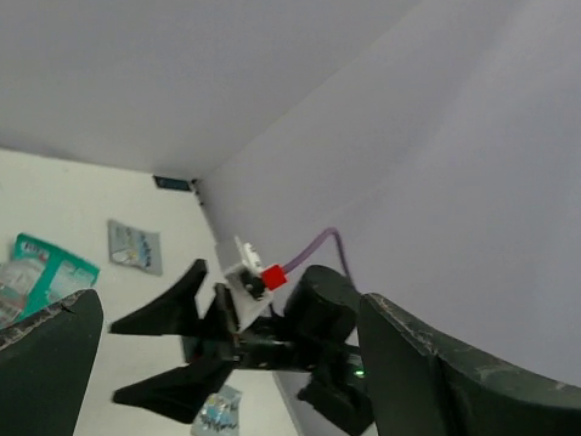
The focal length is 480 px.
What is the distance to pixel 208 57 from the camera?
763mm

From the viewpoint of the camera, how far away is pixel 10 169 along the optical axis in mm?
709

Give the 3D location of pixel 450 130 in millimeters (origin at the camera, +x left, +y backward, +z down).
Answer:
(-269, -850, -147)

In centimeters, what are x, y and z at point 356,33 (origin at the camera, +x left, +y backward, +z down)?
(-11.6, -88.7, -32.9)

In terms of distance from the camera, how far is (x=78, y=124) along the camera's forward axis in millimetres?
756

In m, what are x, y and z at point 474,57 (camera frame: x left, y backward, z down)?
(-0.301, -0.834, -0.263)

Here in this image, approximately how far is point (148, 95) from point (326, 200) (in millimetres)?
396

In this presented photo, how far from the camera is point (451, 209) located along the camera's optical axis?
2.767 ft

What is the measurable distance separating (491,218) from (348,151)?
28.7cm

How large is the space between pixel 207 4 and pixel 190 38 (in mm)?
60

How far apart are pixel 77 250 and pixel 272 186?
44.4cm

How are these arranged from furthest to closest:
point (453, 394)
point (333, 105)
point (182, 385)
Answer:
point (333, 105)
point (182, 385)
point (453, 394)

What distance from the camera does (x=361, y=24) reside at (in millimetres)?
870

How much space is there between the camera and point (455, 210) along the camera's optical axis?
84.1 cm

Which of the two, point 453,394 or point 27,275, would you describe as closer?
point 453,394

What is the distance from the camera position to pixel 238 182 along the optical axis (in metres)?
1.08

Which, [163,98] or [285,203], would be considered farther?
[285,203]

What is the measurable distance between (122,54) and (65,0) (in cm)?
12.1

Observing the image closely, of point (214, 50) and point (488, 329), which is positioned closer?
point (214, 50)

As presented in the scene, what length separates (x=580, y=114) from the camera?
2.473 ft

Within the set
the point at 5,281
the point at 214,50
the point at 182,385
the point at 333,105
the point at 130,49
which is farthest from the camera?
the point at 333,105

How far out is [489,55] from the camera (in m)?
0.82

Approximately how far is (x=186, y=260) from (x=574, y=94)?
2.295ft
